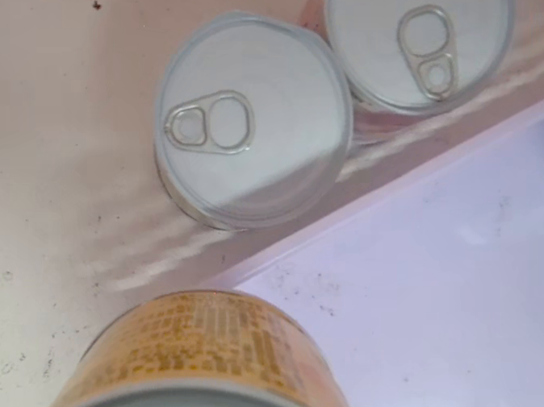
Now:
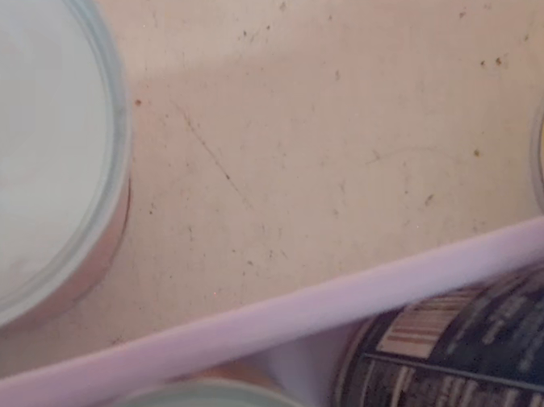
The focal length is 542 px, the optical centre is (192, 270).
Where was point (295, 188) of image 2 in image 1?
[529, 28]
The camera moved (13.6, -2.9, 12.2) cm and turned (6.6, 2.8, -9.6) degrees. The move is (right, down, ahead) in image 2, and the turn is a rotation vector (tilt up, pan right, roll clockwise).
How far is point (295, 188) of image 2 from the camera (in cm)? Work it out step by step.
Same point in image 1: (529, 28)
Lens distortion: small, but non-square pixels can throw off triangulation
Depth ≈ 16.5 cm
